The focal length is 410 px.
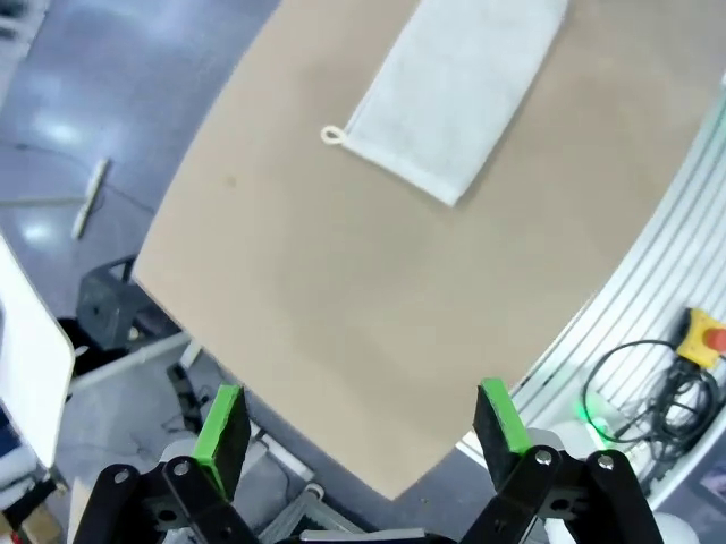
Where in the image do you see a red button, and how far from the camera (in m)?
(711, 336), 0.472 m

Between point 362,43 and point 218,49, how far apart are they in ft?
4.451

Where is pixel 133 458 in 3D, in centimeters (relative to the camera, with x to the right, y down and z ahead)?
(-137.7, 107.1, 205.1)

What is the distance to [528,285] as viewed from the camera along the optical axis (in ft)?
1.626

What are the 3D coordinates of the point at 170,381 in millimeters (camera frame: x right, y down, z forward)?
(-920, 485, 1796)

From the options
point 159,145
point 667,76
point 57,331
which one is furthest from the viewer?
point 159,145

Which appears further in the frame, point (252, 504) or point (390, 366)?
point (252, 504)

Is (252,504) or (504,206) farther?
(252,504)

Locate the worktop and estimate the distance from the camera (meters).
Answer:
(342, 285), 0.563 meters

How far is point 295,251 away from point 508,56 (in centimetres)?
39.5

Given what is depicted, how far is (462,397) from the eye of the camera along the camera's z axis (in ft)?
1.771

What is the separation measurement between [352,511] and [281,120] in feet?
5.623

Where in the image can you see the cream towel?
(465,79)

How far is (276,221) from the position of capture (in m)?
0.575

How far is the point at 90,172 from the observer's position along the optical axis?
5.932 feet

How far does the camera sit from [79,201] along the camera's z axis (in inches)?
68.22

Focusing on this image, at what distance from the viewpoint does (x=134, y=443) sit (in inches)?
79.46

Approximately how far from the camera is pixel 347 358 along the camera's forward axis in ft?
1.896

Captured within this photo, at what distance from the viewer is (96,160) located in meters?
1.783

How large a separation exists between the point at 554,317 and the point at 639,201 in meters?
0.192
